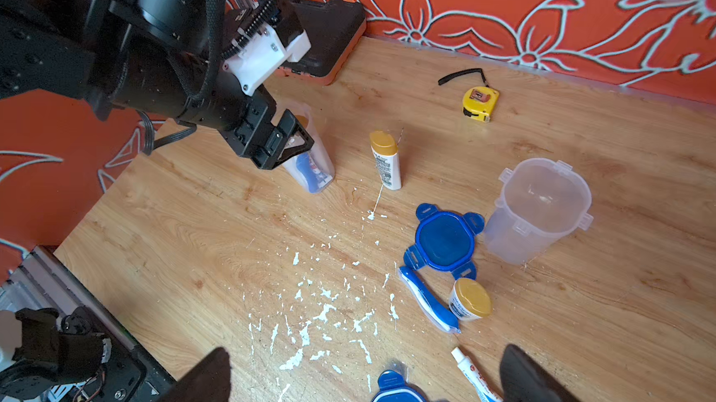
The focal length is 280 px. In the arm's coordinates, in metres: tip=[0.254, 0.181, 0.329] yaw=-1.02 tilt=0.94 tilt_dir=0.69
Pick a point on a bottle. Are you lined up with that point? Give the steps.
Bottle: at (381, 140)
Spot straight below the gripper: (412, 356)
Offset right in the picture ~ -0.020 m
Offset up in the picture ~ 0.241 m
Picture right, in the arm's axes = (cos(yaw), sin(yaw)) = (cos(-1.02), sin(-1.02)) = (0.523, -0.852)
Picture up, in the arm's axes = (-sin(yaw), cos(yaw)) = (0.852, 0.523)
Move = offset right * picture right + offset up * picture up = -0.020 * (0.523, -0.852) + 0.241 * (0.852, 0.523) = (0.195, 0.143) m
New position = tip + move = (0.254, 0.181) + (0.195, 0.143) = (0.449, 0.324) m
Distance to move = sqrt(0.195**2 + 0.143**2) = 0.242 m
Lined up (within 0.02 m)? 0.242 >= 0.02, so no
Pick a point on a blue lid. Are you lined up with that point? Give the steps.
Blue lid: at (442, 249)
Spot straight below the gripper: (412, 356)
Offset right in the picture ~ 0.053 m
Offset up in the picture ~ 0.133 m
Picture right, in the arm's axes = (cos(yaw), sin(yaw)) = (cos(-1.02), sin(-1.02)) = (0.523, -0.852)
Picture up, in the arm's axes = (-sin(yaw), cos(yaw)) = (0.852, 0.523)
Move = offset right * picture right + offset up * picture up = 0.053 * (0.523, -0.852) + 0.133 * (0.852, 0.523) = (0.141, 0.024) m
New position = tip + move = (0.254, 0.181) + (0.141, 0.024) = (0.395, 0.205) m
Distance to move = sqrt(0.141**2 + 0.024**2) = 0.143 m
Lined up (within 0.02 m)? 0.143 >= 0.02, so no
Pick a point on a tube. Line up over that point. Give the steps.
Tube: at (492, 400)
Spot straight below the gripper: (412, 356)
Offset right in the picture ~ 0.090 m
Offset up in the picture ~ -0.041 m
Picture right, in the arm's axes = (cos(yaw), sin(yaw)) = (cos(-1.02), sin(-1.02)) = (0.523, -0.852)
Picture up, in the arm's axes = (-sin(yaw), cos(yaw)) = (0.852, 0.523)
Move = offset right * picture right + offset up * picture up = 0.090 * (0.523, -0.852) + (-0.041) * (0.852, 0.523) = (0.012, -0.098) m
New position = tip + move = (0.254, 0.181) + (0.012, -0.098) = (0.266, 0.083) m
Distance to move = sqrt(0.012**2 + (-0.098)**2) = 0.099 m
Lined up to begin with (within 0.02 m)? 0.099 >= 0.02, so no
